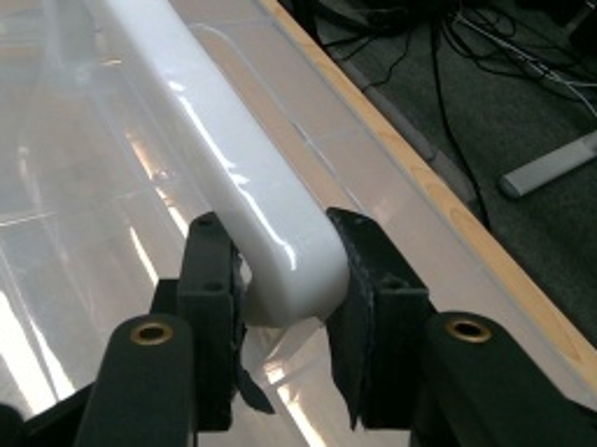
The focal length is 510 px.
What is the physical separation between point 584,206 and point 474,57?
0.57m

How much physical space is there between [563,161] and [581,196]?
10.6 cm

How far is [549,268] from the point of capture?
130.9cm

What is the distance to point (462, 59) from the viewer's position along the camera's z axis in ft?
5.42

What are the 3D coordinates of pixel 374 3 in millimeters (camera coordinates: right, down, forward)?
(226, -674, 1571)

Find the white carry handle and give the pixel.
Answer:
[213,133]

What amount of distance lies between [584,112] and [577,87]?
0.344 ft

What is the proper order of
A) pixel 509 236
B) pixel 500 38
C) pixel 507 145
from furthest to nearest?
pixel 500 38 > pixel 507 145 > pixel 509 236

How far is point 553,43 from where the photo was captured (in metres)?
1.82

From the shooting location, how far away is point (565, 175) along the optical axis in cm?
149.6

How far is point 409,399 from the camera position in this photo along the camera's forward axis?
8.1 centimetres

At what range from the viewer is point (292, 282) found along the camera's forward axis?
87mm

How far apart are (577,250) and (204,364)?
1.47 metres

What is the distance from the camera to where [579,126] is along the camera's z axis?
1619 millimetres

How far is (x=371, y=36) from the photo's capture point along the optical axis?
5.253ft

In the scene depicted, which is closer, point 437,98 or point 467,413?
point 467,413

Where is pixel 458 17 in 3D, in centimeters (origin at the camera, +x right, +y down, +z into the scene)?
(53.0, -69.5, 175.9)
